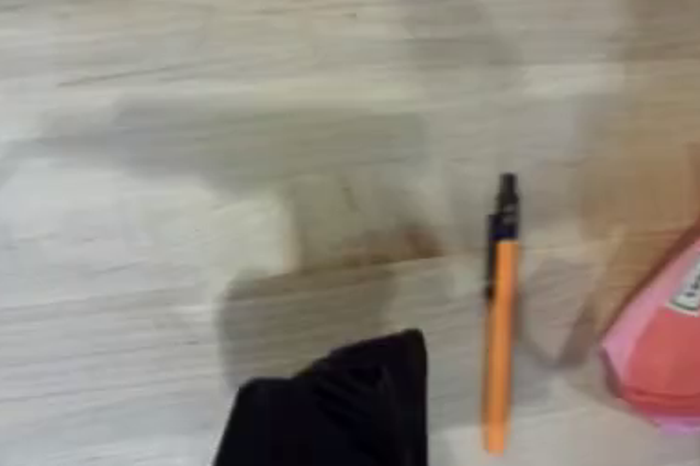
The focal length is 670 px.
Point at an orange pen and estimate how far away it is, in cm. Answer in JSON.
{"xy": [506, 219], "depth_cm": 33.5}
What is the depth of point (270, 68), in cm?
30.6
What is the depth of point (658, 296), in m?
0.35
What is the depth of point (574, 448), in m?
0.37
